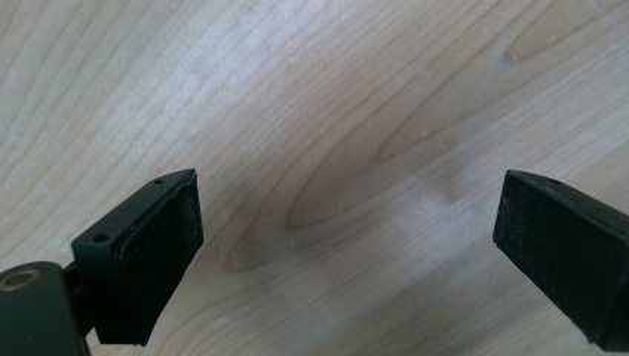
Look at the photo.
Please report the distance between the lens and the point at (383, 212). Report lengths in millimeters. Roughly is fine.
114

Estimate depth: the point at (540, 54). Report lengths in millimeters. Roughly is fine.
100

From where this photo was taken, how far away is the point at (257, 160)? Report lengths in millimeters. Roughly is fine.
111

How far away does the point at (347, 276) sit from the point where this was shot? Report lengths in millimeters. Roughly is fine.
121

